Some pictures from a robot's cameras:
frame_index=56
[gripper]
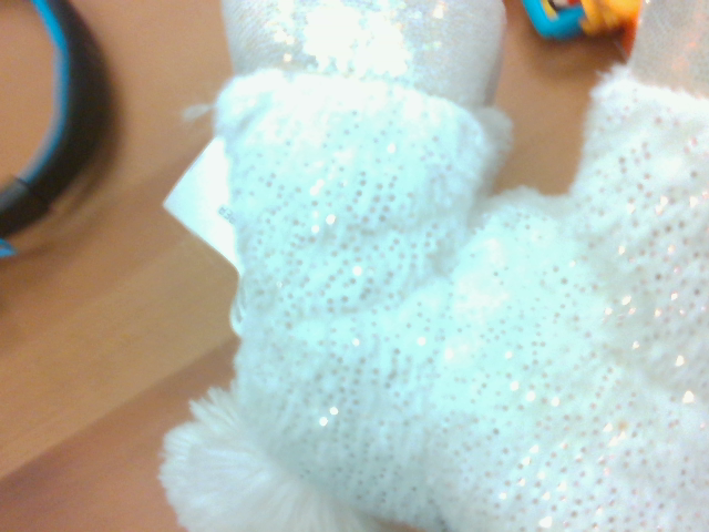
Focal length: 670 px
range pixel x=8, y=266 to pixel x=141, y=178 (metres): 0.068
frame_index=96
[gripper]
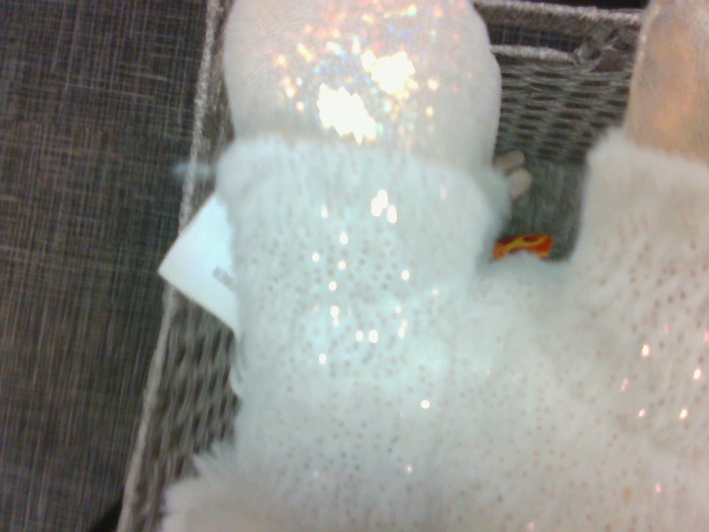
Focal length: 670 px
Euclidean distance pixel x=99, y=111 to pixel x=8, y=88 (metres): 0.062
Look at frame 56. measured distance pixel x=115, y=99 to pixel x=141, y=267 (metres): 0.079
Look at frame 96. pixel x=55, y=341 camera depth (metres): 0.433
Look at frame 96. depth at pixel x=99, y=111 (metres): 0.426
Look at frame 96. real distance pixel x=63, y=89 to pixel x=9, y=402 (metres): 0.203
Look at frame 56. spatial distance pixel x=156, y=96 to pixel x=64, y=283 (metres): 0.090
